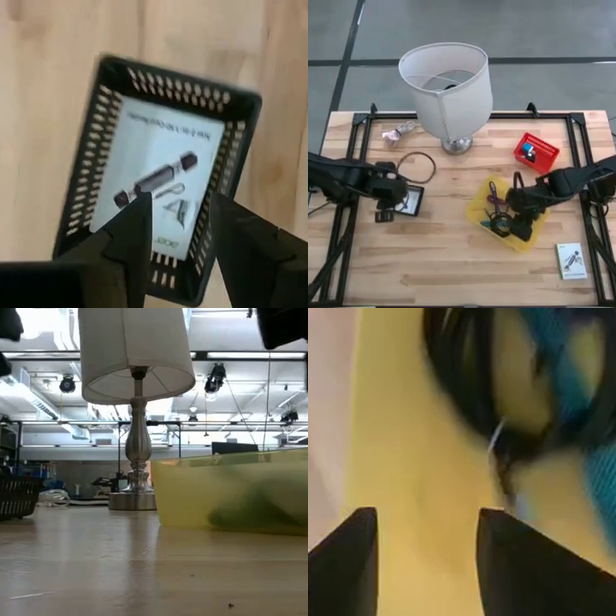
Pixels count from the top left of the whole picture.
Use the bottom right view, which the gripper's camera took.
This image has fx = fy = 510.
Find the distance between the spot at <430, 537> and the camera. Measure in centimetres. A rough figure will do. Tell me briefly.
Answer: The depth of the spot at <430, 537> is 25 centimetres.
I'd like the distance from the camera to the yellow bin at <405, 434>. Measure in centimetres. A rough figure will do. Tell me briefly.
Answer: The yellow bin at <405, 434> is at a depth of 24 centimetres.
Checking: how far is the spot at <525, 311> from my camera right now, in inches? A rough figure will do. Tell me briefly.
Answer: The spot at <525, 311> has a depth from the camera of 8 inches.
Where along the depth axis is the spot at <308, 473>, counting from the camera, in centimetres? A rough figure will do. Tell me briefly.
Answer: The spot at <308, 473> appears at a camera distance of 26 centimetres.
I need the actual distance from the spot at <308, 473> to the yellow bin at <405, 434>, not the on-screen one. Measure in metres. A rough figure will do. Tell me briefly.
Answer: Between the spot at <308, 473> and the yellow bin at <405, 434>, the distance is 0.06 metres.
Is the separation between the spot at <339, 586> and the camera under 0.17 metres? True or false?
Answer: true
